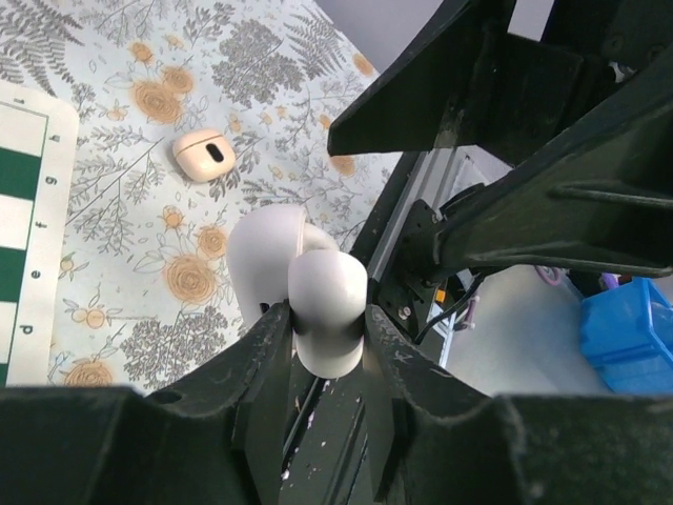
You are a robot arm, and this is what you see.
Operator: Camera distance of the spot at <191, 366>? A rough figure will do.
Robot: about 330 millimeters
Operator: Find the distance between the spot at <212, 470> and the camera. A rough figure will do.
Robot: about 55 millimeters
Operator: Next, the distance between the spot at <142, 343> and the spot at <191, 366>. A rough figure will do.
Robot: about 39 millimeters
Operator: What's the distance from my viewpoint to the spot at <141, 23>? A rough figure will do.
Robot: about 435 millimeters
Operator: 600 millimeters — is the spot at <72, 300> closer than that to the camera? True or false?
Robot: true
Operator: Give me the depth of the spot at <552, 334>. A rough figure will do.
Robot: about 711 millimeters
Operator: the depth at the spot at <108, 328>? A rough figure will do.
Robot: about 304 millimeters
